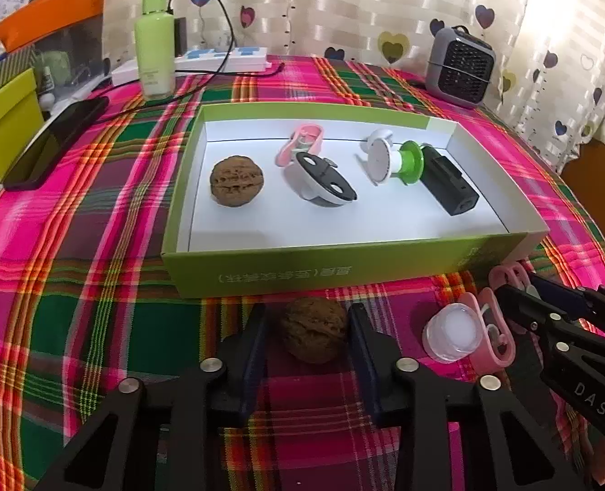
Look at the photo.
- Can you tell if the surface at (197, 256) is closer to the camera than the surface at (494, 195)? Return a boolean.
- true
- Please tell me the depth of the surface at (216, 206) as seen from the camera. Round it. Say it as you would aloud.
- seventeen centimetres
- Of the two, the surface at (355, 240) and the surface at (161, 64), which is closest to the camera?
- the surface at (355, 240)
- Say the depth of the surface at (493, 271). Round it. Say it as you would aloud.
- fifteen centimetres
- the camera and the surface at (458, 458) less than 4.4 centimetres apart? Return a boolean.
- false
